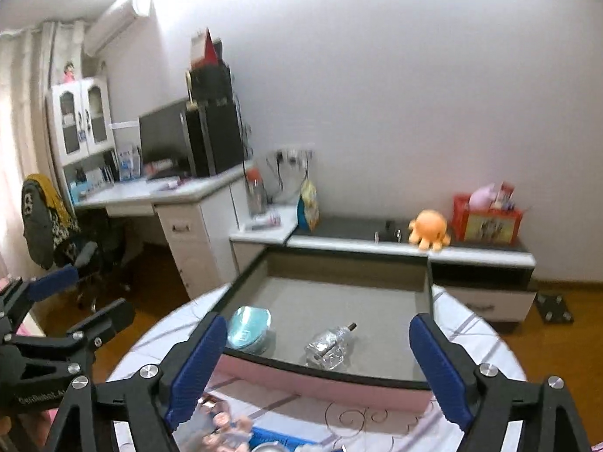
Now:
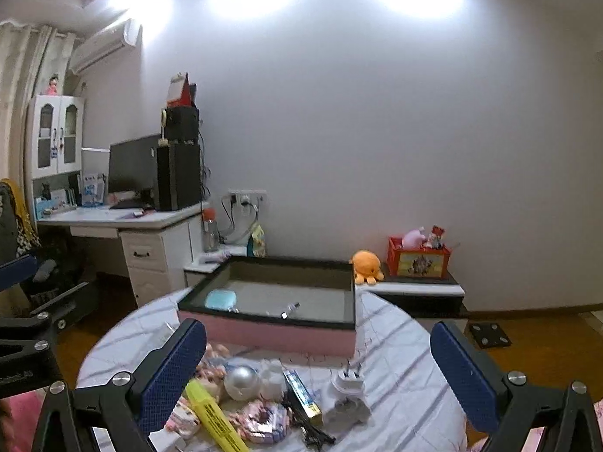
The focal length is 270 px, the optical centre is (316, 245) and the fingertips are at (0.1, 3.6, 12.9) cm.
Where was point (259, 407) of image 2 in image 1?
out of view
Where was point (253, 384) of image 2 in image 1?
out of view
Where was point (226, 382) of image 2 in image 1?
out of view
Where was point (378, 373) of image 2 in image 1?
[453, 449]
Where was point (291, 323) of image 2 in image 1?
[343, 379]
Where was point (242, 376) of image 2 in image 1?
out of view
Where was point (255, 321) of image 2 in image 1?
[295, 371]
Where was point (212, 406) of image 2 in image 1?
out of view
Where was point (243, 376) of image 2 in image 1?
out of view
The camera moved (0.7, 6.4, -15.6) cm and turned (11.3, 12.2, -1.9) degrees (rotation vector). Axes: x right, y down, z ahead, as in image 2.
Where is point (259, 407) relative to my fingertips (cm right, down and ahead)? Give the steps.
Match in image 1: out of view, so can't triangulate
Depth: about 24.8 cm
Right of the camera: about -6.1 cm
Down from the camera: about 17.5 cm
Offset = (right, down, depth) - fingertips = (-6.1, 17.5, 24.8) - (0.1, 3.6, 12.9) = (-6.2, 13.9, 11.9) cm
Between the fingers? no
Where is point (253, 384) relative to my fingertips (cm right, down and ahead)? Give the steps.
Match in image 1: out of view, so can't triangulate
Depth: about 26.5 cm
Right of the camera: about -6.9 cm
Down from the camera: about 15.4 cm
Offset = (right, down, depth) - fingertips = (-6.9, 15.4, 26.5) - (0.1, 3.6, 12.9) = (-7.0, 11.8, 13.6) cm
Between the fingers? no
